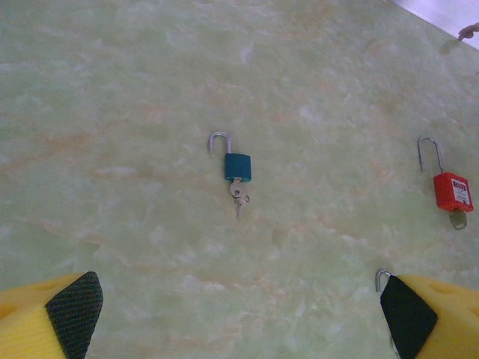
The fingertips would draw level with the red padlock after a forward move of 25 centimeters.
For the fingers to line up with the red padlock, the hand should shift 26 centimeters right.
